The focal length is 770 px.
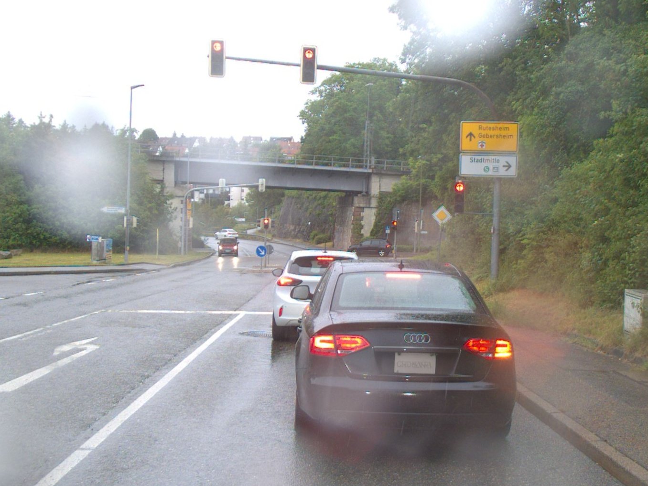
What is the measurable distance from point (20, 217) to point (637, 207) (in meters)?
53.8

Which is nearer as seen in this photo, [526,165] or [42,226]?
[526,165]

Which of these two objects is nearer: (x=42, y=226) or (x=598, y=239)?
(x=598, y=239)

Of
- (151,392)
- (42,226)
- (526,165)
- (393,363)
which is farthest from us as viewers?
(42,226)

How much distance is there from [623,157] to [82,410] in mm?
10298

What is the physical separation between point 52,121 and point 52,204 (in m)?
7.99

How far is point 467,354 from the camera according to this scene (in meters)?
5.53

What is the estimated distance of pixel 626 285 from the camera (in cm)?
1287

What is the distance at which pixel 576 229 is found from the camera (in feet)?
54.5

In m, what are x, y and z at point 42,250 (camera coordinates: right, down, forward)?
(-21.67, 0.55, 60.05)

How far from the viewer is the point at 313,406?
18.3 ft

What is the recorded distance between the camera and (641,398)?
7.70 meters

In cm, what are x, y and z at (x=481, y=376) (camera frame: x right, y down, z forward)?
(114, 92, 555)

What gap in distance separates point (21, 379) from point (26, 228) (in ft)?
176

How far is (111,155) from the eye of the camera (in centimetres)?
6532

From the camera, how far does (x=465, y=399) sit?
5.52 metres

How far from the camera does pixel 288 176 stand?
8007cm

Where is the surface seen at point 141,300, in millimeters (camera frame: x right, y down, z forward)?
(-4885, 1472, 20788)

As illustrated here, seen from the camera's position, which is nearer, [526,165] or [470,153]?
[470,153]

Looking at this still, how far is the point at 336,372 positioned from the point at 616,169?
10.1m

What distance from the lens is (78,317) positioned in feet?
53.1

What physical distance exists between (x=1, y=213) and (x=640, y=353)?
55.3 metres

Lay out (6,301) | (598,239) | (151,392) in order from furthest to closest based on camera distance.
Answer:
(6,301) → (598,239) → (151,392)
